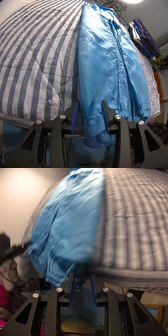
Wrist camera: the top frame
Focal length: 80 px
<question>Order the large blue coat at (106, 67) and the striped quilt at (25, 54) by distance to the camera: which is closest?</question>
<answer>The striped quilt, by the look of it.</answer>
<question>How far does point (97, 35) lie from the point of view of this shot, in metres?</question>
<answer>That's 0.20 metres.</answer>
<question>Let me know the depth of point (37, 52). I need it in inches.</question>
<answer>5 inches, roughly.</answer>
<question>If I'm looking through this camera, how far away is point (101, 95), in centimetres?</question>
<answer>15 centimetres.</answer>
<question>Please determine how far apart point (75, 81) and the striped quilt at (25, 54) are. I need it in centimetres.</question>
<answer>That's roughly 11 centimetres.</answer>
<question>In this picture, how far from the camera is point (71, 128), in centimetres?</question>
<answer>It's 7 centimetres away.</answer>
